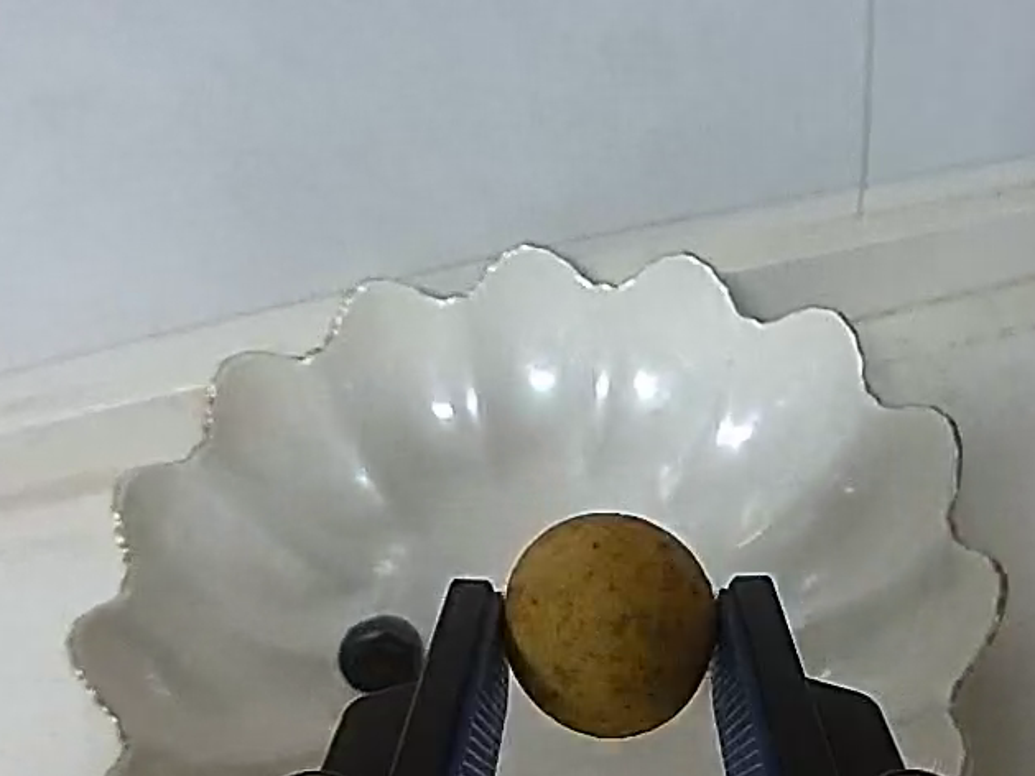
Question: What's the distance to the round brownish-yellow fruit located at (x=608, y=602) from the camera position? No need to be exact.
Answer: Around 11 centimeters.

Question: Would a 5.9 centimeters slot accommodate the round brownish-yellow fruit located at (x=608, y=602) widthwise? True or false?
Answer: True.

